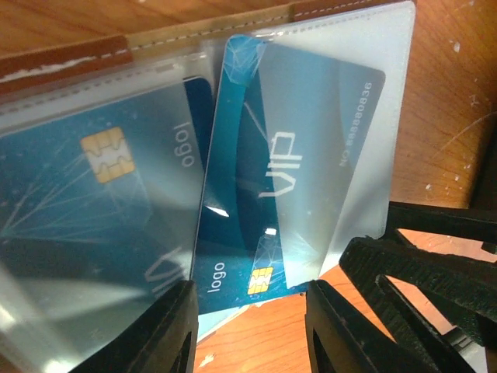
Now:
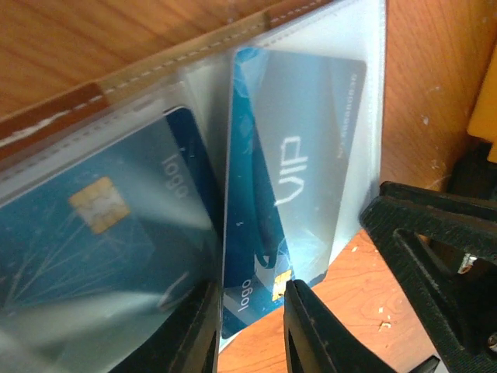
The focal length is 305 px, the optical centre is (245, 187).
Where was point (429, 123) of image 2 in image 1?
[462, 51]
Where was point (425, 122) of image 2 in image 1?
[457, 49]
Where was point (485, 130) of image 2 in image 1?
out of view
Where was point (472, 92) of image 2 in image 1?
out of view
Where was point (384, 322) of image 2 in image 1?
hidden
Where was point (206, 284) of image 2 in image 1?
on the gripper
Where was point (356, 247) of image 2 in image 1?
hidden
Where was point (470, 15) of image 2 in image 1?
out of view
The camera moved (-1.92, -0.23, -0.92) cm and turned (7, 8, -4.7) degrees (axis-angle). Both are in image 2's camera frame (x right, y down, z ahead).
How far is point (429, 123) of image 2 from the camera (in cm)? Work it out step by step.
Same point in image 1: (462, 51)
Lens distortion: small
With the camera's turn undone = (462, 51) rotated by (-7, -8, 4.7) degrees = (404, 117)
Disparity in x = 404 - 429 = -25 px
Pixels from centre = 404 - 245 = 159 px
Depth = (focal length * move right - pixels from centre * move ahead) / disparity = (305 * (-1.92) - 159 * (-0.92)) / (-25) = (-585.6 - (-146.28)) / (-25) = -439.32 / (-25) = 17.6 cm
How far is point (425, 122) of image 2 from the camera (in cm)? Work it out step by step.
Same point in image 1: (457, 49)
Lens distortion: small
With the camera's turn undone = (457, 49) rotated by (-7, -8, 4.7) degrees = (400, 114)
Disparity in x = 400 - 425 = -25 px
Pixels from centre = 400 - 245 = 155 px
Depth = (focal length * move right - pixels from centre * move ahead) / disparity = (305 * (-1.92) - 155 * (-0.92)) / (-25) = (-585.6 - (-142.6)) / (-25) = -443 / (-25) = 17.7 cm
